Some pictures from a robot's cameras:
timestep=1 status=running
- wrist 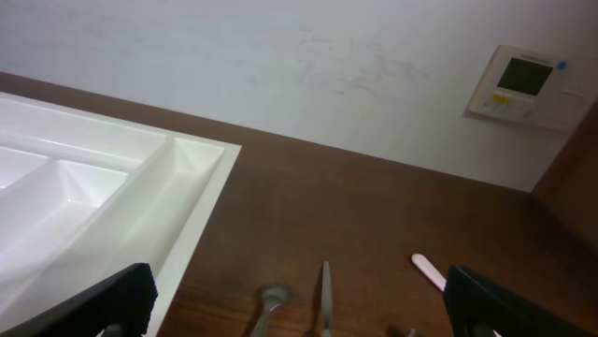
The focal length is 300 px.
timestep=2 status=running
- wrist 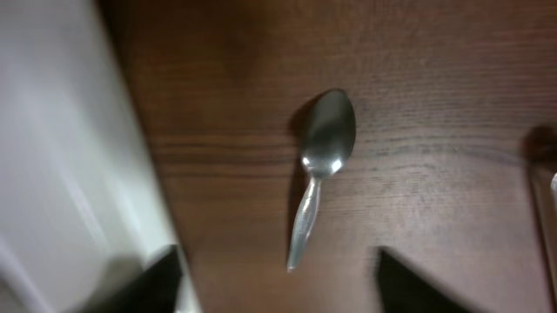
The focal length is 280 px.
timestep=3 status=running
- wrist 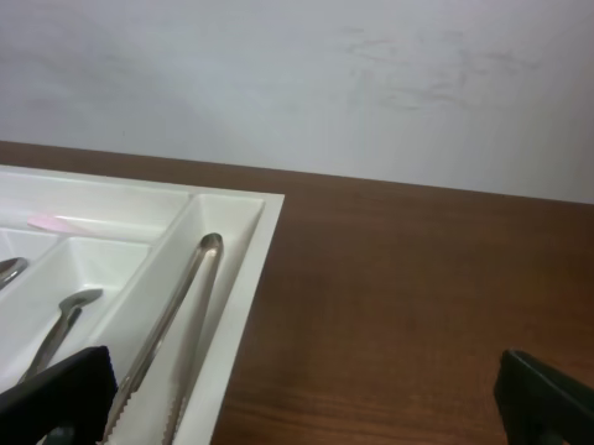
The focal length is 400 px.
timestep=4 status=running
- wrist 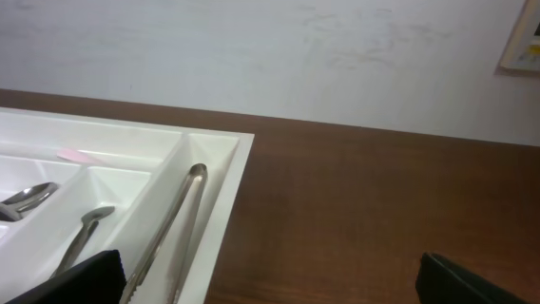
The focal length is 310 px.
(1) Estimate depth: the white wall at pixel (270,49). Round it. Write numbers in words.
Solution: twenty-two inches
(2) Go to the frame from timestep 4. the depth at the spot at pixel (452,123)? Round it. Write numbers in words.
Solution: twenty-three inches
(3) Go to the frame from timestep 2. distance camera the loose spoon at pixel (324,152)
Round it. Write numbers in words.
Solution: six inches
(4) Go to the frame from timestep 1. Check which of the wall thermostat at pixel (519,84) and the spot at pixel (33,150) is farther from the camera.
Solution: the wall thermostat at pixel (519,84)
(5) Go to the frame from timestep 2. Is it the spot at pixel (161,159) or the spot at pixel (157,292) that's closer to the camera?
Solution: the spot at pixel (157,292)
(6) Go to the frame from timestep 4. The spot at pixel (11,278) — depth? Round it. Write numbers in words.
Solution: ten inches
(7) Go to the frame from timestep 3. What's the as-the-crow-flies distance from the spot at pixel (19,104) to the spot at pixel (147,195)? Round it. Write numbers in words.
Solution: fourteen inches
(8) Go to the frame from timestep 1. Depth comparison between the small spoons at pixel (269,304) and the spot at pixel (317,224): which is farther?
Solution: the spot at pixel (317,224)
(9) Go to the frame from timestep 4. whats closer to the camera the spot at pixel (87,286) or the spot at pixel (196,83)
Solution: the spot at pixel (87,286)
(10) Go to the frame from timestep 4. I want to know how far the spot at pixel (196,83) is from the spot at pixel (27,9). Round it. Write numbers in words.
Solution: fourteen inches
